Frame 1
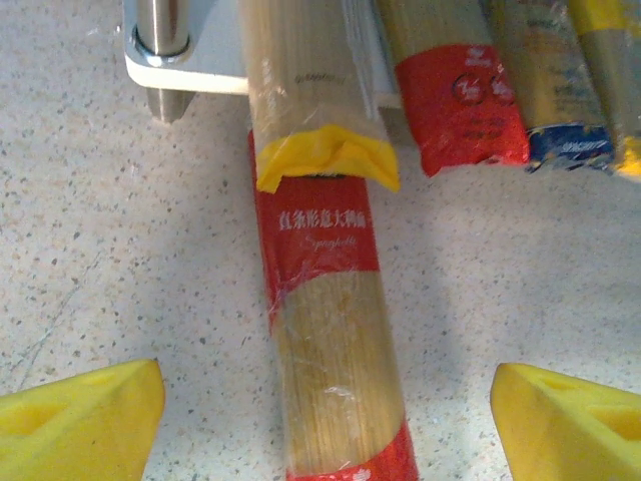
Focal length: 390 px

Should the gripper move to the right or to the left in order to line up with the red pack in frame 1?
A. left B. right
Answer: B
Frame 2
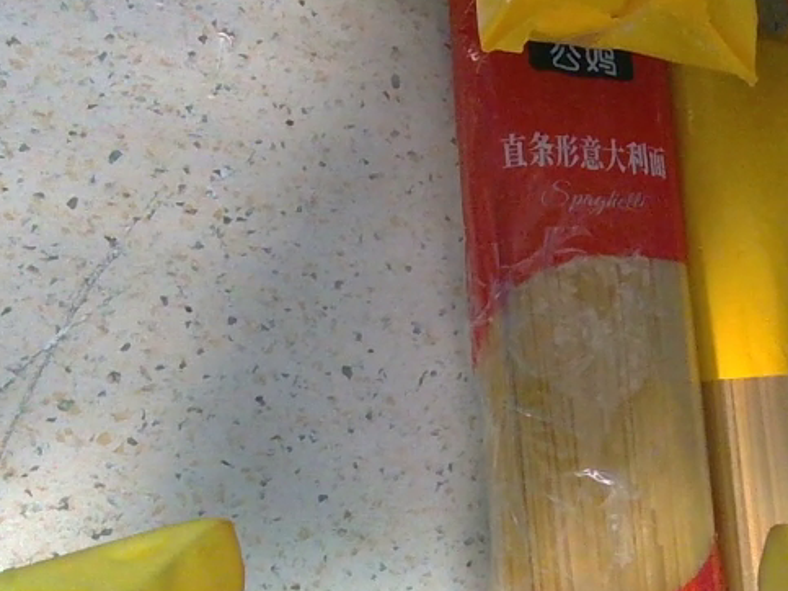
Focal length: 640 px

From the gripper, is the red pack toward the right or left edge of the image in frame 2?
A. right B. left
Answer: A
